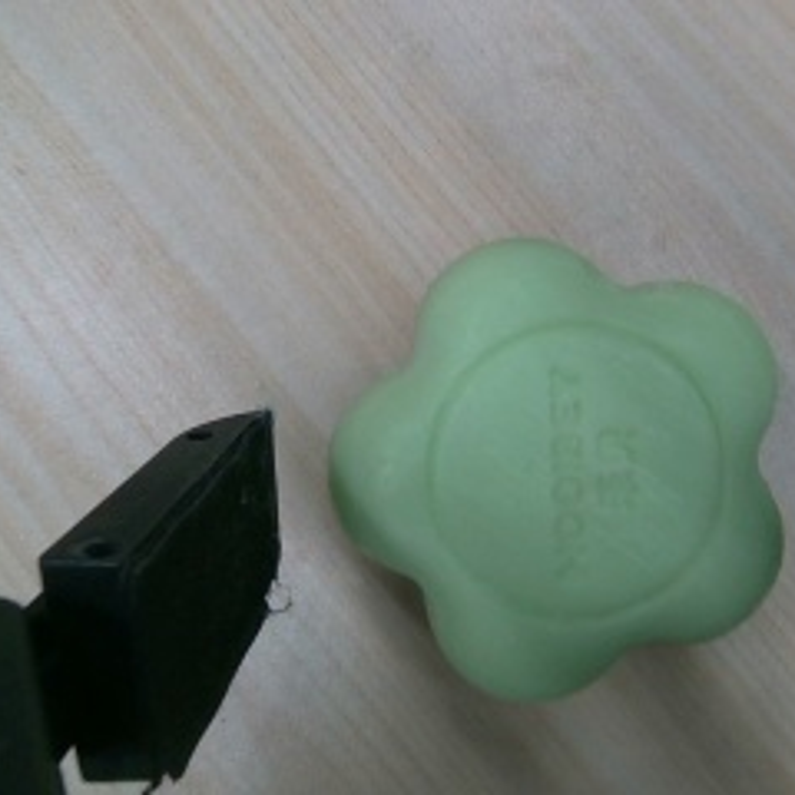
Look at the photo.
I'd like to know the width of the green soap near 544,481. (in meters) The real-world width of the green soap near 544,481 is close to 0.06 m.
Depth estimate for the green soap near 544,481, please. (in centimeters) The camera sees the green soap near 544,481 at a depth of 10 cm.
